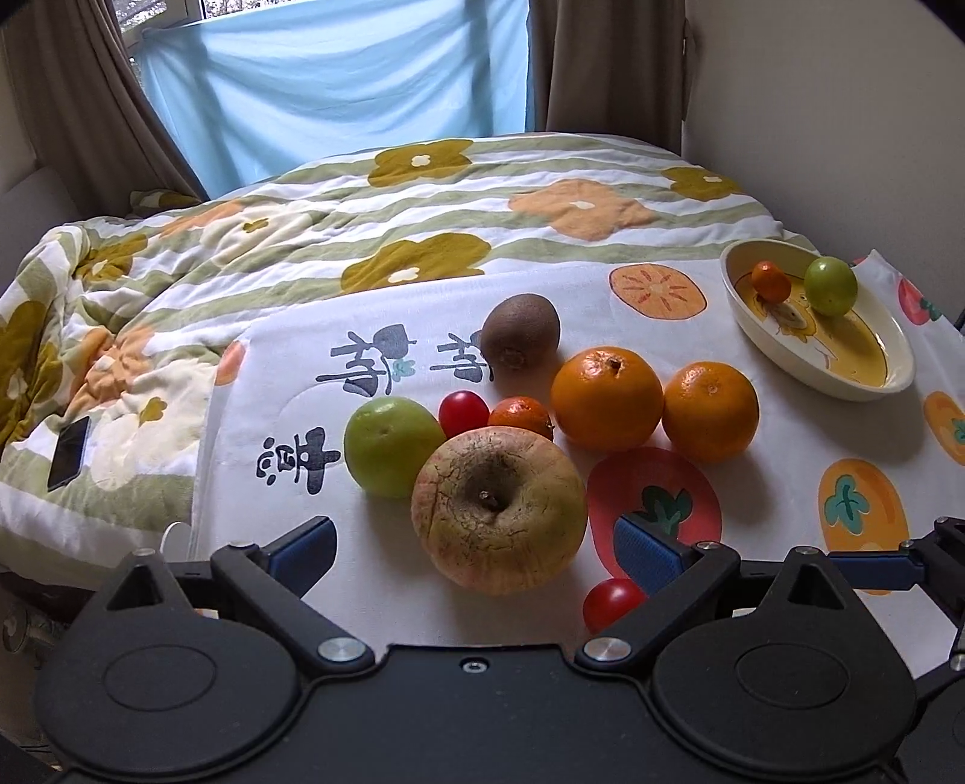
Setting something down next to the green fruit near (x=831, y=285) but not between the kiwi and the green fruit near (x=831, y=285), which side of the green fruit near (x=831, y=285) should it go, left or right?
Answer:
Right.
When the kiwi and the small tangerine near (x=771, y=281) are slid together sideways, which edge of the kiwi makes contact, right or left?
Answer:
Right.
